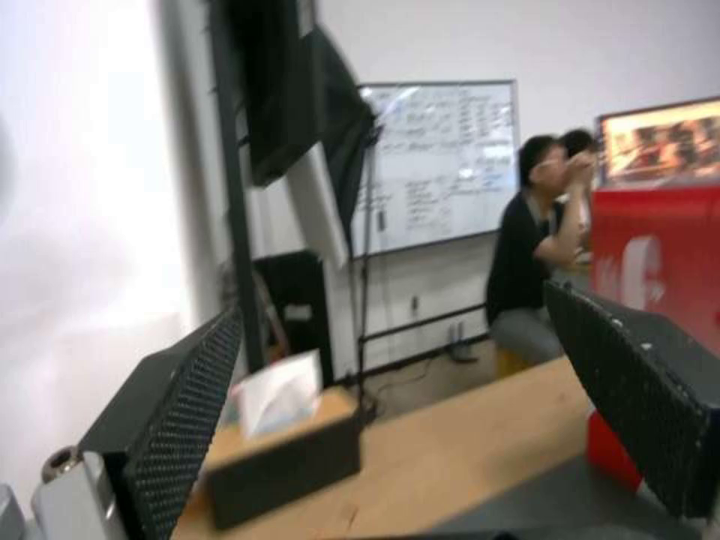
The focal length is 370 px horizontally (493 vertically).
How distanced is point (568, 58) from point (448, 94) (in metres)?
1.19

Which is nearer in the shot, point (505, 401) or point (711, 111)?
point (505, 401)

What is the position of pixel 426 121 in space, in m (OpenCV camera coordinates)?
(0.481, -0.790, 2.551)

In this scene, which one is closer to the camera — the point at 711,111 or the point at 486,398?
the point at 486,398

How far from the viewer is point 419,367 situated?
2.93 m

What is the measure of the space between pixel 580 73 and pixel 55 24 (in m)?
3.52

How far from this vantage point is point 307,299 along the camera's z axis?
8.548ft

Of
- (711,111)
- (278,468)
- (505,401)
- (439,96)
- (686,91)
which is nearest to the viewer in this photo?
(278,468)

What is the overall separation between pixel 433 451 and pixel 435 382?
2.18 m

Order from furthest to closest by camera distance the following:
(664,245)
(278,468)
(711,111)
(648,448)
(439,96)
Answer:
(439,96)
(711,111)
(278,468)
(664,245)
(648,448)

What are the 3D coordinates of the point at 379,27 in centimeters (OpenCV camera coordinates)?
(14.8, -125.1, 248.6)

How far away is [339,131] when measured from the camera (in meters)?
1.20

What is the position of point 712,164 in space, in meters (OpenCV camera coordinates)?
(1.221, -0.277, 1.244)

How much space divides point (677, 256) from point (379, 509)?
1.323 ft

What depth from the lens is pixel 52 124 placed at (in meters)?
0.47

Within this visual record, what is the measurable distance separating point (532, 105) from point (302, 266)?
204.4 centimetres

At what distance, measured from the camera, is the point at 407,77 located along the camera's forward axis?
101.09 inches

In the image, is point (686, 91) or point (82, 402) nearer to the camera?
point (82, 402)

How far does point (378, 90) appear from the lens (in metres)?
2.44

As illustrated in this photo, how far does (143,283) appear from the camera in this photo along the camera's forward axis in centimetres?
51.8

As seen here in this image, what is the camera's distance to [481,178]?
2730 mm

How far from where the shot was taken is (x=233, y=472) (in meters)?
0.47

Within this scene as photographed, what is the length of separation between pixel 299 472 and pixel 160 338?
0.766 ft
